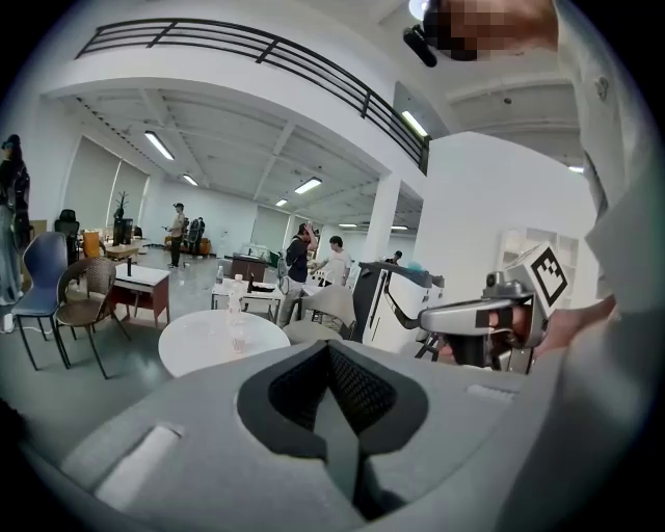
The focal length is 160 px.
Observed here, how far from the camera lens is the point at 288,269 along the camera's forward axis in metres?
2.112

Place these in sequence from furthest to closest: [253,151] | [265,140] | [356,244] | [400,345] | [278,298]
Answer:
[356,244], [253,151], [265,140], [278,298], [400,345]

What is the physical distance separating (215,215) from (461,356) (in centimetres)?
660.9

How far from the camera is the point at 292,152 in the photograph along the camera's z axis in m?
2.424

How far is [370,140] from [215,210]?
18.285ft

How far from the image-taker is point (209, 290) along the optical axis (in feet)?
9.110

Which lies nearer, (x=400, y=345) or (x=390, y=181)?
(x=400, y=345)

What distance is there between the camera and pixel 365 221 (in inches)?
221.93

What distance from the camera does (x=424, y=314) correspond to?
15.9 centimetres

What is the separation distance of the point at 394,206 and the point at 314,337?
203.6 centimetres

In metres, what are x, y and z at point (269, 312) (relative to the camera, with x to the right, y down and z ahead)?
(-0.734, 0.622, 1.858)

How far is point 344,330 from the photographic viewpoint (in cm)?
169.6

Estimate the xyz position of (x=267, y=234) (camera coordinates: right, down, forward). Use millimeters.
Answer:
(-2338, -1103, 5795)

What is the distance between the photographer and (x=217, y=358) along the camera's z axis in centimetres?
40.4

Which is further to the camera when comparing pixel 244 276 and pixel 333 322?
pixel 244 276

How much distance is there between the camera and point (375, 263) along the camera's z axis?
1521 millimetres

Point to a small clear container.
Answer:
(237, 338)

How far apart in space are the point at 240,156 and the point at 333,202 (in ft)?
8.815
